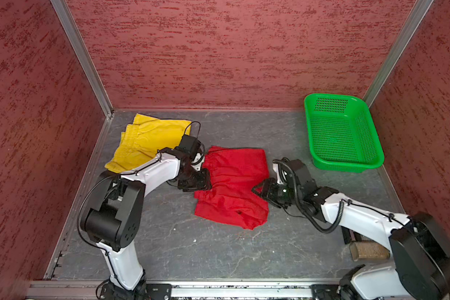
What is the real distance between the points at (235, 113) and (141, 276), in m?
0.776
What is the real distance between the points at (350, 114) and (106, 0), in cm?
106.9
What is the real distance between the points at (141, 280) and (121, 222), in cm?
27.3
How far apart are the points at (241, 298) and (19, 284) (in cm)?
62.0
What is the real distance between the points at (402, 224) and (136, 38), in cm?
97.7
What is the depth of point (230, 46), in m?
1.010
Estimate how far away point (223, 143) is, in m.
1.128
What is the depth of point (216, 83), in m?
1.150
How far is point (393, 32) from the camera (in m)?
0.979
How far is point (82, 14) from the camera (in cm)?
92.9
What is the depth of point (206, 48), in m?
1.018
